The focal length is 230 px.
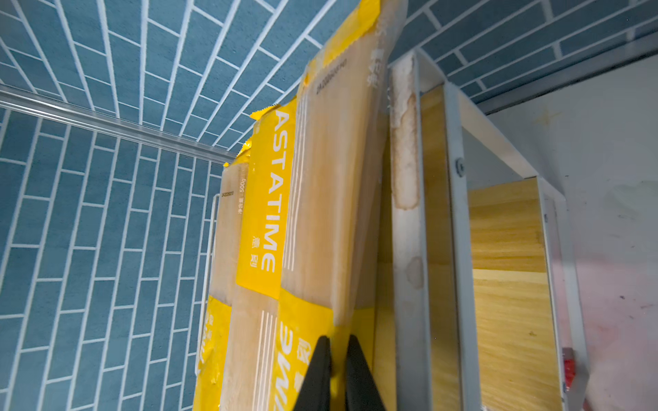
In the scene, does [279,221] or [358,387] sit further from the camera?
[279,221]

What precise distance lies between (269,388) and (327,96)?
154mm

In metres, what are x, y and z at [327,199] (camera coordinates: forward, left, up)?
(0.100, 0.001, 0.004)

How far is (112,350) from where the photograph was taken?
524mm

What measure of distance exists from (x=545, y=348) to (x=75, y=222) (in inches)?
31.80

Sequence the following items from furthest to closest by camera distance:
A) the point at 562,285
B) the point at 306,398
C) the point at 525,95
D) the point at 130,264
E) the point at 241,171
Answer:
the point at 130,264 → the point at 525,95 → the point at 562,285 → the point at 241,171 → the point at 306,398

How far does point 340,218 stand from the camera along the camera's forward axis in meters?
0.091

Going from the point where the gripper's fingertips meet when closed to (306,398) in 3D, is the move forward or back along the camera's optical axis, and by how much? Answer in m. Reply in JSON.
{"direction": "back", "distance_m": 0.032}

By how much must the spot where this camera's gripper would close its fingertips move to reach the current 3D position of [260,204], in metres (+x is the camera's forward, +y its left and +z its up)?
(0.083, 0.054, 0.055)

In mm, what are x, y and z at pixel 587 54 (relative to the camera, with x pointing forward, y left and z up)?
(315, -351, 200)

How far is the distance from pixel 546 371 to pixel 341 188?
0.786 ft

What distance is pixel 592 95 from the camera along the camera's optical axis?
30.6 cm

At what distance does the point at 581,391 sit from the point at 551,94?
0.361m

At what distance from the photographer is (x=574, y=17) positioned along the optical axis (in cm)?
26.5

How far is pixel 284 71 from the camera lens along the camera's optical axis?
37.4 centimetres

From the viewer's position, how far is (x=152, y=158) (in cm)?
60.4

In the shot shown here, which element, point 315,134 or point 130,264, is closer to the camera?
point 315,134

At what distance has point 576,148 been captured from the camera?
0.311 metres

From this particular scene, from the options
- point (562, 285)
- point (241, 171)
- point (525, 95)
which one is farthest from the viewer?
point (525, 95)

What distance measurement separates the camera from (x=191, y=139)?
24.88 inches

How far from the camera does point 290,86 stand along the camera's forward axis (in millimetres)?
408

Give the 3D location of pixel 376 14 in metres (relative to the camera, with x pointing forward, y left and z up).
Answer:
(0.093, -0.018, 0.073)

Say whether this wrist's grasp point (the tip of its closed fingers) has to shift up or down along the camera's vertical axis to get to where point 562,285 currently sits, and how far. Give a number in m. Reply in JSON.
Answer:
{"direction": "down", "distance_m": 0.040}

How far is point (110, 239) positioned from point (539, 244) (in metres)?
0.776

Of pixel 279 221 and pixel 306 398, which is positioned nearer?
pixel 306 398

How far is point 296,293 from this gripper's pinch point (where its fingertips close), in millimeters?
25

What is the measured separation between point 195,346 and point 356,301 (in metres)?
0.730
